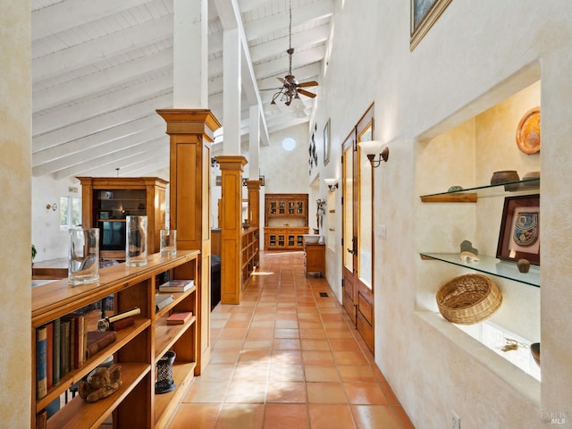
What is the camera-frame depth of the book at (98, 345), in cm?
143.1
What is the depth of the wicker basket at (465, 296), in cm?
183.6
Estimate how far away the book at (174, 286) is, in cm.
232.6
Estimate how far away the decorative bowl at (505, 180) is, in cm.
140.8
